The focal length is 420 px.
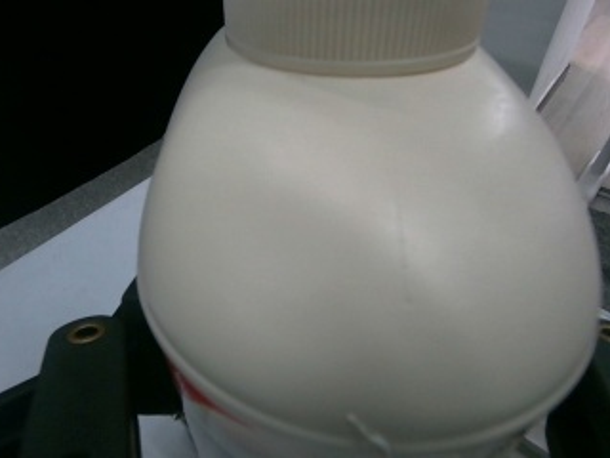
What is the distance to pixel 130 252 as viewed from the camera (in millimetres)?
403

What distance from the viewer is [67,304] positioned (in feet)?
1.177

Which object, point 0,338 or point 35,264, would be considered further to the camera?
point 35,264

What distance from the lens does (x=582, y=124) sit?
1.690m

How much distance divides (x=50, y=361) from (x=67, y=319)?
32.7 centimetres

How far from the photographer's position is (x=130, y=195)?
0.465 metres

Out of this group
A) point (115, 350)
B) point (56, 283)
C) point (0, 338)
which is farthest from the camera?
point (56, 283)

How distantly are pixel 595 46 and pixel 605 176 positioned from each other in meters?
1.189

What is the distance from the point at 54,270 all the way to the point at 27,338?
0.246 feet

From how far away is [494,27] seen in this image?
1354mm

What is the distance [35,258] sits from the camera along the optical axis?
0.398 metres

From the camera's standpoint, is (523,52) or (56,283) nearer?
(56,283)

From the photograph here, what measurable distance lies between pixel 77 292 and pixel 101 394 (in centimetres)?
35.4

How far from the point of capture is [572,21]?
1515 mm

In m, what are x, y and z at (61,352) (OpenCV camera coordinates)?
(-0.043, 0.022, 0.071)

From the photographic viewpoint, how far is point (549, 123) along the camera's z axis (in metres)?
1.710

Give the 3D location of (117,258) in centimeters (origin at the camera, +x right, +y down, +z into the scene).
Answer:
(-18.5, 2.9, 39.7)
